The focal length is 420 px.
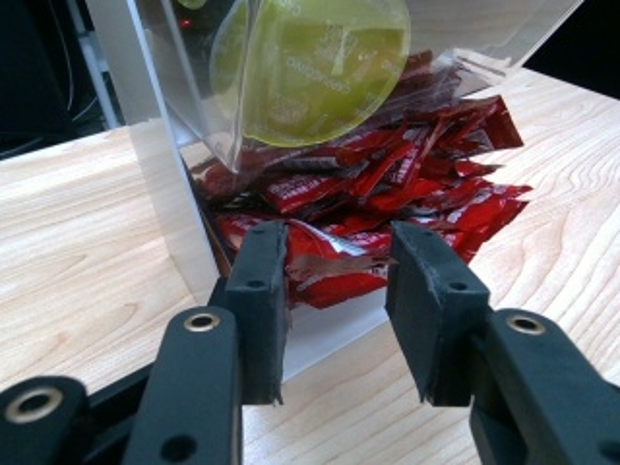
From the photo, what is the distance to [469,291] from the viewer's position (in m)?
0.074

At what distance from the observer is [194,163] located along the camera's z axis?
148mm

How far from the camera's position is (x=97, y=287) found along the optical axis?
0.861ft

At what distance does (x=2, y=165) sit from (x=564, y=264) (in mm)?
460

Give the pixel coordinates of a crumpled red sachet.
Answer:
[332,264]

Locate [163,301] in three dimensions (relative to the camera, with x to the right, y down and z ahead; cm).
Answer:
(-9.0, 4.2, 25.5)

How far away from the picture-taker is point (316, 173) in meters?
0.146

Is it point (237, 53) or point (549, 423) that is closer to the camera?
point (549, 423)

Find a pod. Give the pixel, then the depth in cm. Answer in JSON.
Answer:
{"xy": [305, 192], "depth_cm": 14.2}

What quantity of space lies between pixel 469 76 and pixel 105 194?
0.292 meters

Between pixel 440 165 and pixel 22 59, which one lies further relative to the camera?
pixel 22 59

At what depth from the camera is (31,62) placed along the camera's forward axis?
4.175 feet

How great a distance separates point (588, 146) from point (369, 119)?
1.108ft

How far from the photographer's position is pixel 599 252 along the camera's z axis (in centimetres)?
28.3

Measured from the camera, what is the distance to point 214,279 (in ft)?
0.588

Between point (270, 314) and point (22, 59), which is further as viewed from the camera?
point (22, 59)

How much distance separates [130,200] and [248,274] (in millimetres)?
284

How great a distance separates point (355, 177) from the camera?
0.144 metres

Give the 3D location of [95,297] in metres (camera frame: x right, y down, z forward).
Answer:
(-0.134, 0.040, 0.257)
